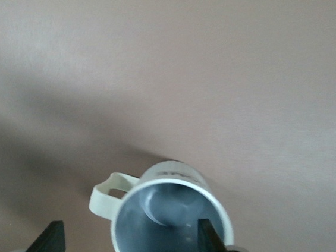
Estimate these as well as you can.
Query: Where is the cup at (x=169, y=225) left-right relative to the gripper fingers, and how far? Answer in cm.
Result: Right: 3.5 centimeters
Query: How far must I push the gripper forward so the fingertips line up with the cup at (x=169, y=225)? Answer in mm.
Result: 74 millimeters
